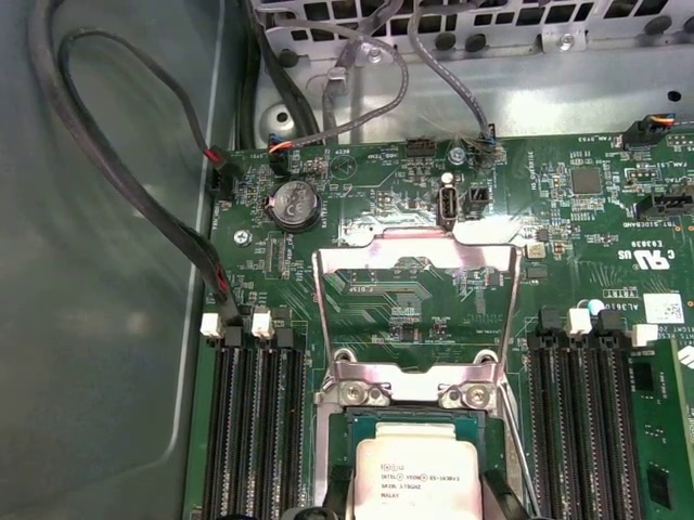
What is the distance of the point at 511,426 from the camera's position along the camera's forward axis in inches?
6.17

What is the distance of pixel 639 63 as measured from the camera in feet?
0.66

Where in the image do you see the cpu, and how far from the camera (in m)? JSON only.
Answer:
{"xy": [418, 477], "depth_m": 0.145}

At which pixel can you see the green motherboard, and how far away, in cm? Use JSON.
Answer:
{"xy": [434, 294], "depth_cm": 17.4}

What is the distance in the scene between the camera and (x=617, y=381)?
0.15 metres

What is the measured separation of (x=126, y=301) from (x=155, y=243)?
2.6 cm

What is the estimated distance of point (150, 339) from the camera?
0.15m

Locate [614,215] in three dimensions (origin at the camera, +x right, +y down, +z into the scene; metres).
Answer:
(0.108, -0.021, 0.172)

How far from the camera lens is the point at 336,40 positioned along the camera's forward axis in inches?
8.57

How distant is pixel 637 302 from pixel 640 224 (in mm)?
32

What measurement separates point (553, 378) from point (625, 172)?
0.09m

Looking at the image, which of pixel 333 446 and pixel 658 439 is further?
pixel 333 446

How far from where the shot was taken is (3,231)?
98 mm

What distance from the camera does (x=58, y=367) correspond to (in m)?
0.11

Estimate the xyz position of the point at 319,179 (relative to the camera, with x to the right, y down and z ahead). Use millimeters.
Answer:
(-13, -39, 194)

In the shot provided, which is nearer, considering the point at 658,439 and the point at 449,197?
the point at 658,439

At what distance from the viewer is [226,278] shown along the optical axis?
0.534ft

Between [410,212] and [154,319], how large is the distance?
0.361 feet

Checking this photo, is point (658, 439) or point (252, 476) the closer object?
point (658, 439)
